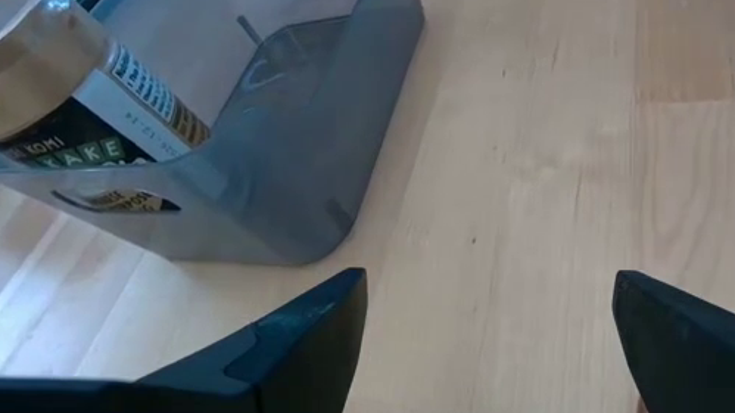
Query: Describe the move, relative to the hand, that would put the fingertips at the tan-lidded jar.
A: 13.6 centimeters left, 3.5 centimeters up, 6.6 centimeters forward B: 13.6 centimeters right, 3.5 centimeters up, 6.6 centimeters forward C: 13.6 centimeters right, 3.5 centimeters down, 6.6 centimeters forward D: 13.6 centimeters left, 3.5 centimeters down, 6.6 centimeters forward
Result: A
Query: What horizontal-and-vertical displacement aligns the gripper with the grey bin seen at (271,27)?
A: 12.1 centimeters right, 6.1 centimeters up B: 12.1 centimeters right, 6.1 centimeters down C: 12.1 centimeters left, 6.1 centimeters down D: 12.1 centimeters left, 6.1 centimeters up
Result: D
Query: Suppose you drive the end effector forward by 35 centimeters. Would you still come up short of the grey bin?
A: No B: Yes
Result: A
